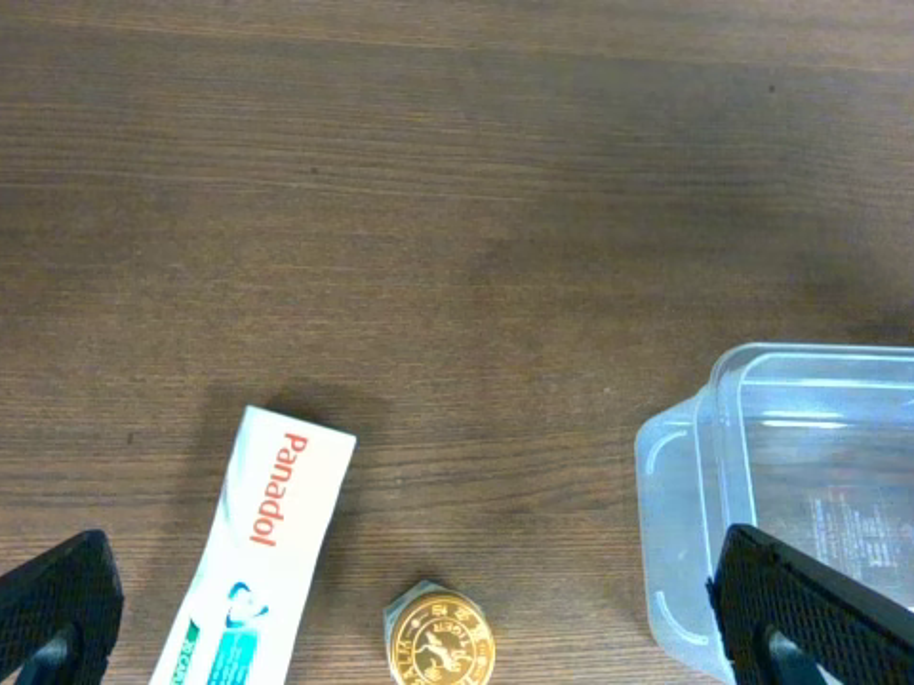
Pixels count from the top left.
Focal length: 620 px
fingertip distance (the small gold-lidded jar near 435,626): 15.3 centimeters.
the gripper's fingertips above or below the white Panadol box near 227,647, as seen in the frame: Above.
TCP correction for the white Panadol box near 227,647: Left 7.5 centimeters, down 13.8 centimeters.
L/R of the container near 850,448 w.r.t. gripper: Right.
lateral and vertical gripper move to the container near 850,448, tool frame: Right 22.5 centimeters, down 11.9 centimeters.
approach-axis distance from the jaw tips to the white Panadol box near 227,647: 9.1 centimeters.
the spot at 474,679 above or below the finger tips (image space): Below.
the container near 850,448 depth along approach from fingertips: 19.5 centimeters.
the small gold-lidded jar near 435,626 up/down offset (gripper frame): Down 12.4 centimeters.
